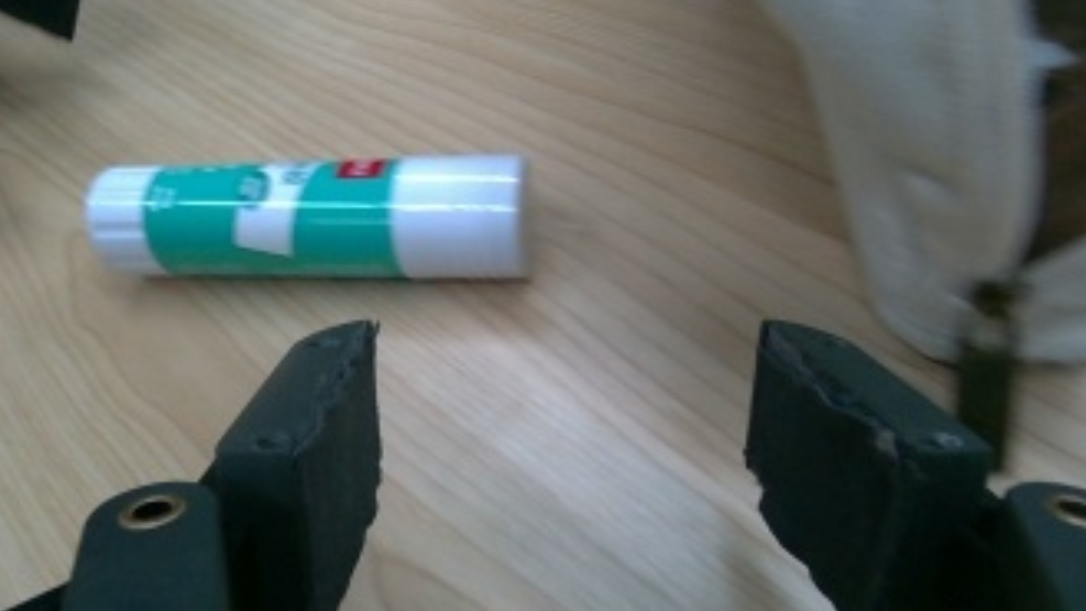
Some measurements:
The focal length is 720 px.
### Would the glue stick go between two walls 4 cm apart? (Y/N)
Y

